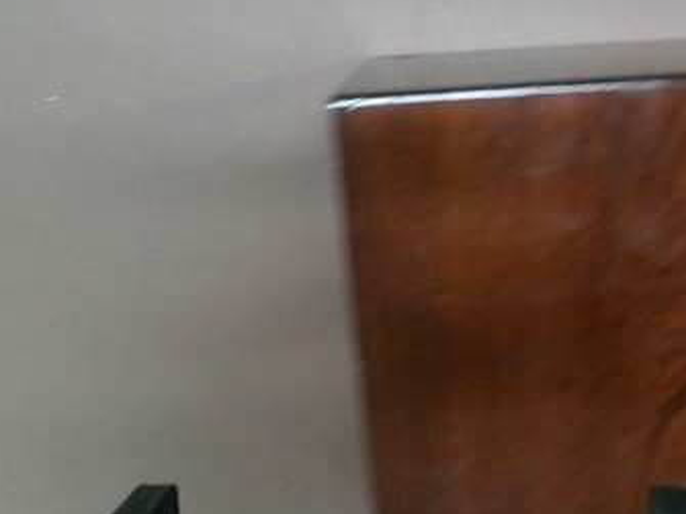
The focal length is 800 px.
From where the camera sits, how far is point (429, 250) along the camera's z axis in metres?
0.319

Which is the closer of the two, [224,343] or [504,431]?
[504,431]

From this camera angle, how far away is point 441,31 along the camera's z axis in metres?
0.493

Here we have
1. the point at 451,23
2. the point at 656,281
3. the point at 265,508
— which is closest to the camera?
the point at 656,281

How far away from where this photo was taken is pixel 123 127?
53.2 cm

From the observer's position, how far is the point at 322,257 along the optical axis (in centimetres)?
54.7

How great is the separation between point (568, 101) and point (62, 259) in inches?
15.22

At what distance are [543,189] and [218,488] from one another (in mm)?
396

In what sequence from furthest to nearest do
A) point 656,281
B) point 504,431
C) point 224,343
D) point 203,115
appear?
point 224,343 → point 203,115 → point 504,431 → point 656,281

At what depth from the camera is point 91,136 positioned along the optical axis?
53.6cm

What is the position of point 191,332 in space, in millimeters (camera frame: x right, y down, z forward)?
(-102, 51, 573)

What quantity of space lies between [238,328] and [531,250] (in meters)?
0.297

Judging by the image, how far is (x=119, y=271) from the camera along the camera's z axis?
0.563 m

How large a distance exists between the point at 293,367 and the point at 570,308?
0.289 metres

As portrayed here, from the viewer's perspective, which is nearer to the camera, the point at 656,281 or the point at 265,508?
the point at 656,281

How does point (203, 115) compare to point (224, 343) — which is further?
point (224, 343)

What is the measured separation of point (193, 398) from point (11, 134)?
214 millimetres

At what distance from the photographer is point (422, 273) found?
1.058 ft

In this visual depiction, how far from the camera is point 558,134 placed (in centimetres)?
29.9

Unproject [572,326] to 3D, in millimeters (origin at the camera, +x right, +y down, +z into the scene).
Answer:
(96, 29, 323)

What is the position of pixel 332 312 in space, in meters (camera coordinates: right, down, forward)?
(-0.005, 0.037, 0.559)

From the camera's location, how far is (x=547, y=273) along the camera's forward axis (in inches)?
12.48

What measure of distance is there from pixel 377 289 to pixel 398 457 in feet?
0.253
